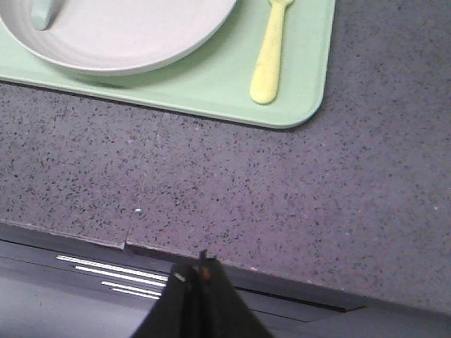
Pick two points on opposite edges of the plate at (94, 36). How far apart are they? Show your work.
Real size ≈ 16.3 cm
Opposite edges: (14, 37), (209, 37)
Size in pixels = 209 - 14 = 195 px
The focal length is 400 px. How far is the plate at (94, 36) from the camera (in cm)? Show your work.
Depth = focal length · real size / size in pixels = 400 · 16.3 / 195 = 33.4 cm
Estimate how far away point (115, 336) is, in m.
1.054
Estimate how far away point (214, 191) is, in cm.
30.7
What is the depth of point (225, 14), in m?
0.341
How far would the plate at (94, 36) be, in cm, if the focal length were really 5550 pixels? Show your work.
Depth = focal length · real size / size in pixels = 5550 · 16.3 / 195 = 463.9 cm
